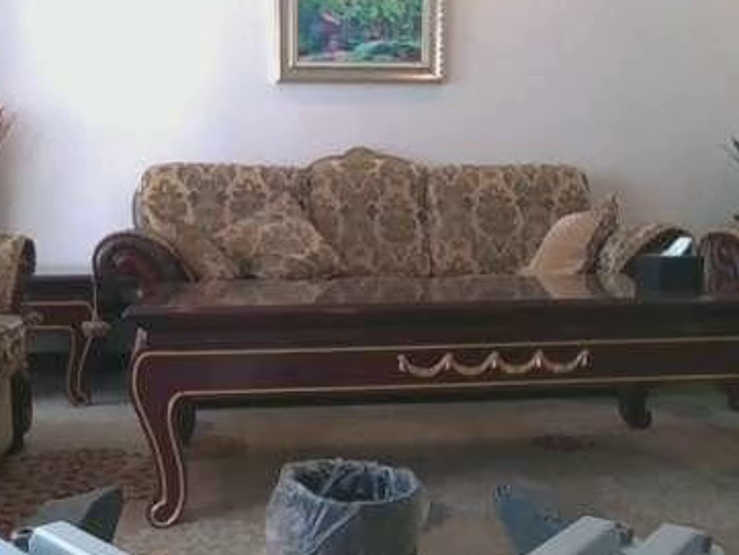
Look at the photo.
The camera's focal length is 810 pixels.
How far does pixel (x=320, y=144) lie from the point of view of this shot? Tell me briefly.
From where the picture was taken, pixel (x=320, y=144) is about 3898 millimetres away.
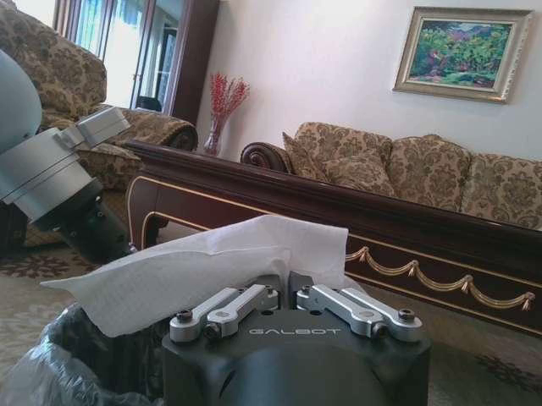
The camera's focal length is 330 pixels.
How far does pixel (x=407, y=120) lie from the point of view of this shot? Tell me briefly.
From where the picture was taken, pixel (x=407, y=120) is about 2653 millimetres away.
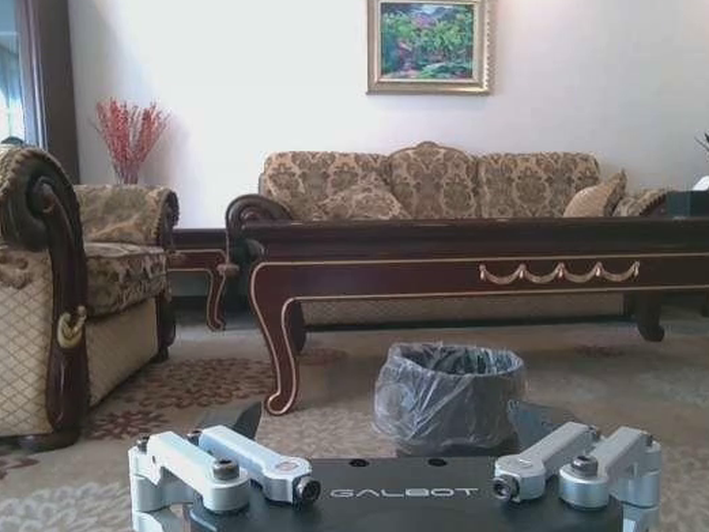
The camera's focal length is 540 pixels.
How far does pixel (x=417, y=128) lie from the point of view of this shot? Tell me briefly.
From where the picture was taken, pixel (x=417, y=128) is about 3489 millimetres away.
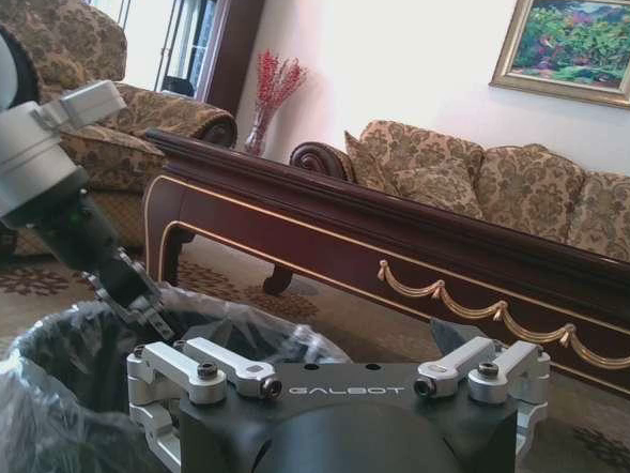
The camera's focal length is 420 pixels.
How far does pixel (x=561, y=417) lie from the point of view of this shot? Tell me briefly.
From where the picture was taken, pixel (x=561, y=417) is about 1277 millimetres away.
